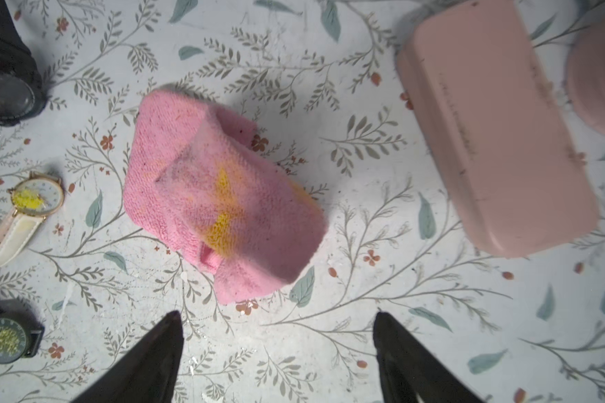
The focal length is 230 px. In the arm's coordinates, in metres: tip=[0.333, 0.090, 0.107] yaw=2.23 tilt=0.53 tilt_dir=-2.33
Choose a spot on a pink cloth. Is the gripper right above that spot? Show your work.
Pink cloth: at (218, 199)
Spot straight below the gripper: (293, 265)
Offset right in the image ~ -0.043 m
Offset up in the image ~ 0.049 m
Image right, in the arm's axes = (cos(yaw), sin(yaw)) = (cos(2.23), sin(2.23)) = (-0.612, 0.790)
Image up, in the arm's axes = (-sin(yaw), cos(yaw)) = (-0.790, -0.612)
Move = offset right * image right + offset up * image up = -0.043 * (-0.612, 0.790) + 0.049 * (-0.790, -0.612) = (-0.012, -0.064) m
New position = tip + move = (0.333, 0.090) + (-0.012, -0.064) = (0.321, 0.026) m
Length of the move = sqrt((-0.012)**2 + (-0.064)**2) = 0.065 m
Lined up (within 0.02 m)? 0.065 >= 0.02, so no
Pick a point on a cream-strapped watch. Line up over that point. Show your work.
Cream-strapped watch: at (35, 199)
Spot straight below the gripper: (293, 265)
Offset right in the image ~ -0.219 m
Offset up in the image ~ 0.048 m
Image right, in the arm's axes = (cos(yaw), sin(yaw)) = (cos(2.23), sin(2.23)) = (-0.612, 0.790)
Image up, in the arm's axes = (-sin(yaw), cos(yaw)) = (-0.790, -0.612)
Move = offset right * image right + offset up * image up = -0.219 * (-0.612, 0.790) + 0.048 * (-0.790, -0.612) = (0.096, -0.202) m
New position = tip + move = (0.333, 0.090) + (0.096, -0.202) = (0.429, -0.112) m
Length of the move = sqrt(0.096**2 + (-0.202)**2) = 0.224 m
Lined up before the move (within 0.02 m)? 0.224 >= 0.02, so no
